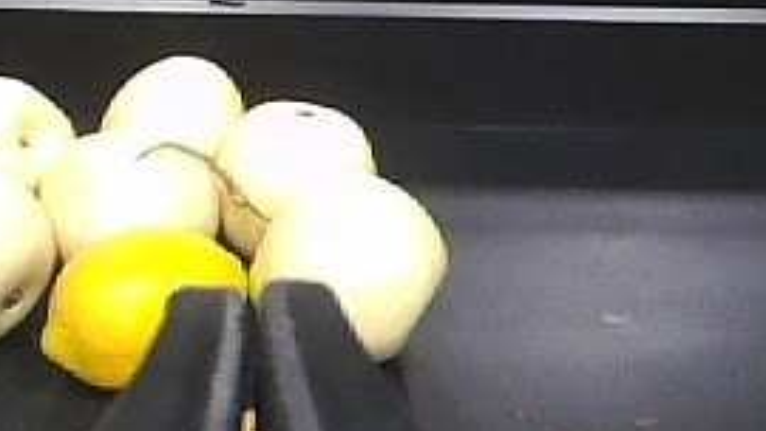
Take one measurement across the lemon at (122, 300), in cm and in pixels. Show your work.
True size ≈ 7.9 cm
Edges: (52, 358), (201, 236)
Size in pixels = √((201 − 52)² + (358 − 236)²) = 193 px
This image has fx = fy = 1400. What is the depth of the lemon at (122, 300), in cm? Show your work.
Distance from the camera = focal length × true size / size in pixels = 1400 × 7.9 / 193 = 57.3 cm
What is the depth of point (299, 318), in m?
0.11
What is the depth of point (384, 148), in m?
0.81
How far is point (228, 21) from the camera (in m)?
0.81
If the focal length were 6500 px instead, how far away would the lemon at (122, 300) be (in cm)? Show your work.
Distance from the camera = focal length × true size / size in pixels = 6500 × 7.9 / 193 = 266.1 cm
